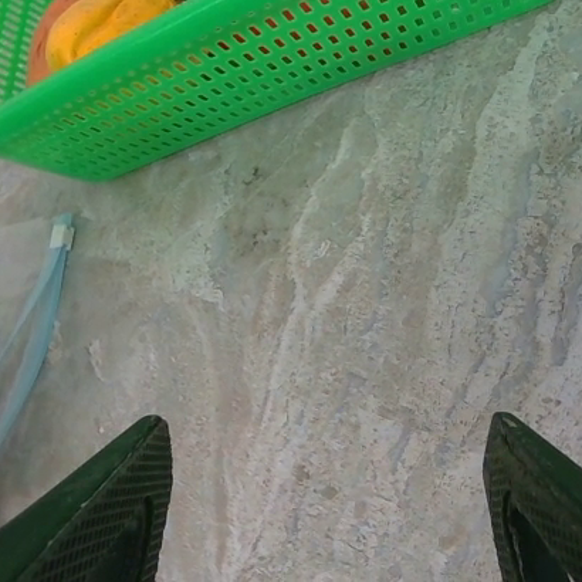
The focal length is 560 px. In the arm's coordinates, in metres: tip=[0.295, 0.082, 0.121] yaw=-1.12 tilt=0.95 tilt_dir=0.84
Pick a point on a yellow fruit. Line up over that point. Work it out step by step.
Yellow fruit: at (112, 16)
Spot straight below the gripper: (482, 461)
Gap right in the picture ≈ -0.131 m
Gap up in the picture ≈ 0.193 m
Picture right, in the arm's axes = (cos(yaw), sin(yaw)) = (cos(-1.12), sin(-1.12)) = (0.436, -0.900)
Picture up, in the arm's axes = (-sin(yaw), cos(yaw)) = (0.900, 0.436)
Move = gap right × picture right + gap up × picture up = -0.131 × (0.436, -0.900) + 0.193 × (0.900, 0.436) = (0.117, 0.202) m
New position = tip + move = (0.295, 0.082) + (0.117, 0.202) = (0.412, 0.284) m
Distance to move = √(0.117² + 0.202²) = 0.233 m
Already lined up (within 0.02 m)? 0.233 ≥ 0.02, so no
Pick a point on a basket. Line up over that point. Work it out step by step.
Basket: at (281, 57)
Spot straight below the gripper: (482, 461)
Gap right in the picture ≈ -0.053 m
Gap up in the picture ≈ 0.156 m
Picture right, in the arm's axes = (cos(yaw), sin(yaw)) = (cos(-1.12), sin(-1.12)) = (0.436, -0.900)
Picture up, in the arm's axes = (-sin(yaw), cos(yaw)) = (0.900, 0.436)
Move = gap right × picture right + gap up × picture up = -0.053 × (0.436, -0.900) + 0.156 × (0.900, 0.436) = (0.117, 0.116) m
New position = tip + move = (0.295, 0.082) + (0.117, 0.116) = (0.412, 0.198) m
Distance to move = √(0.117² + 0.116²) = 0.165 m
Already lined up (within 0.02 m)? 0.165 ≥ 0.02, so no
